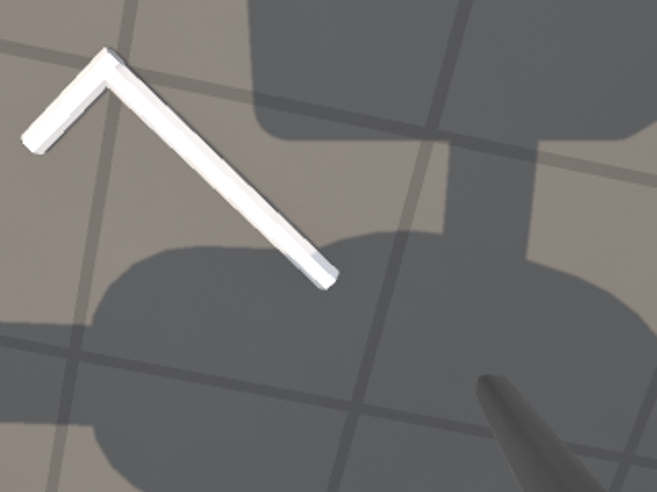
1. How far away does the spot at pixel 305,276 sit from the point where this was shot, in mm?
Approx. 151 mm.
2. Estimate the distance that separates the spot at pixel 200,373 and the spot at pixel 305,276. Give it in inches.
Approx. 1.2 in.
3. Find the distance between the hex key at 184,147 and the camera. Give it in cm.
Approx. 13.5 cm.
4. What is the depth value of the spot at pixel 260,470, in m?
Approx. 0.164 m.
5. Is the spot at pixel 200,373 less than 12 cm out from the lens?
Nope.
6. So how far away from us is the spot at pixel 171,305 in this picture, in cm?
Approx. 15.0 cm.
